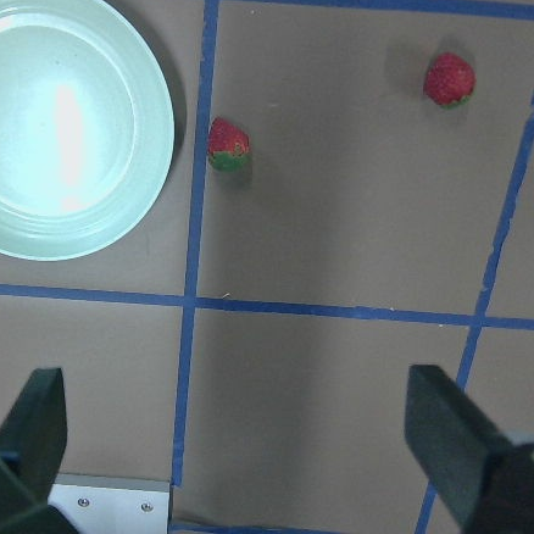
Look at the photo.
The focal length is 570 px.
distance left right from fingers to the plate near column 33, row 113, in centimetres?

13.4 centimetres left.

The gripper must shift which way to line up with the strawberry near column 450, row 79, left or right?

Right.

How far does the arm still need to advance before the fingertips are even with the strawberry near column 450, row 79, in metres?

0.243 metres.

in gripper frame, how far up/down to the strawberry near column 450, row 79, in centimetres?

9.7 centimetres up.

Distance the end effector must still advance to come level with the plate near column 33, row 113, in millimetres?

272 millimetres.

